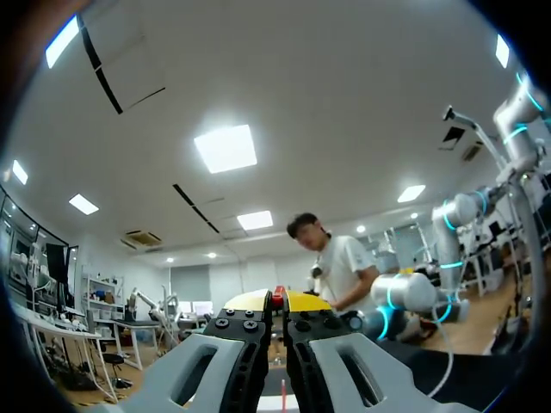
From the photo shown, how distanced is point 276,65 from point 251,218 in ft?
8.612

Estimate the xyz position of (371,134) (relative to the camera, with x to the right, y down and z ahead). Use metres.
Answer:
(1.158, -0.987, 1.946)

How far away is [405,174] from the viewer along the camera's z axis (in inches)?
113.85

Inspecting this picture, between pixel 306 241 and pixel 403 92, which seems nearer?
pixel 306 241

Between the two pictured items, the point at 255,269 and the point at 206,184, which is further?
the point at 255,269

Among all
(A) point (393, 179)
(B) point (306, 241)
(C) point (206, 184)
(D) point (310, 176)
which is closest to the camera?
(B) point (306, 241)

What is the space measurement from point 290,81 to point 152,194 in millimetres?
2302

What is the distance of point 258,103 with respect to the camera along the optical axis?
1.443 meters

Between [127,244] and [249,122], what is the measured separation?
4083mm

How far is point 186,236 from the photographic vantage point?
3.498 meters

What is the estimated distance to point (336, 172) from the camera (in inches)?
101.03

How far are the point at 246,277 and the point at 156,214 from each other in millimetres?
3192

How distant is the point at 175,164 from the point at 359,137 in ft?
7.401

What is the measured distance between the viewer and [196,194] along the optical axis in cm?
243.0

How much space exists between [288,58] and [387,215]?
4.445 meters

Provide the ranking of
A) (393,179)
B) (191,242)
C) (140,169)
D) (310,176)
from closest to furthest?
(140,169) < (310,176) < (393,179) < (191,242)

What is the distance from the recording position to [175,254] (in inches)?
157.25

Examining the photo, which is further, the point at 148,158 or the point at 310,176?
the point at 310,176

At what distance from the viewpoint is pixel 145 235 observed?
3.116 metres

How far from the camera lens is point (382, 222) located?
4.561 meters

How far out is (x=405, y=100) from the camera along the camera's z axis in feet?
4.738

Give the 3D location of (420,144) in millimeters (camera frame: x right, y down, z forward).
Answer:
(2277, -1111, 2145)

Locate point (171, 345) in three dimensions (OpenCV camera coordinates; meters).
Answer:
(-1.584, 1.950, 1.785)
